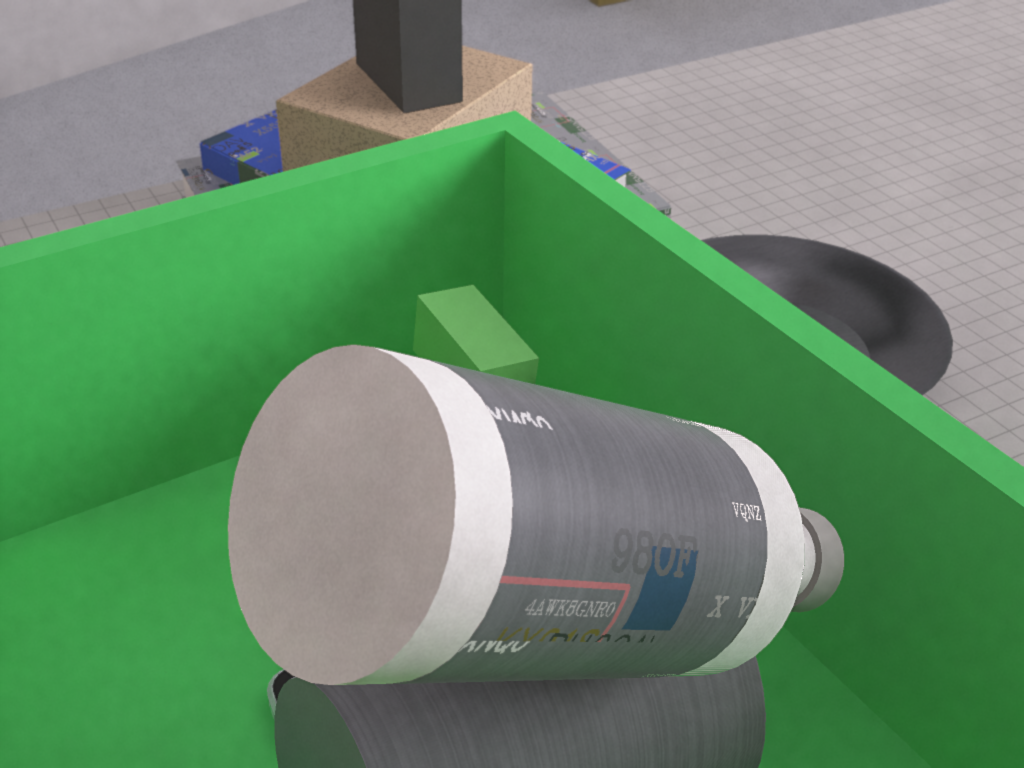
What depth does the camera see the block @ (470,335) at? Answer in a sentence.
I'd estimate 46.9 centimeters.
Say whether the bottle @ (507,532) is located less than 60 centimeters from the camera that shot this.
yes
which one closer to camera, pixel (623,681) or pixel (401,341)? Answer in a sentence.
Pixel (623,681) is the nearer one.
From where this photo was taken, how far away is pixel (829,296)? Answer in a sentence.
Its depth is about 64.9 centimeters.
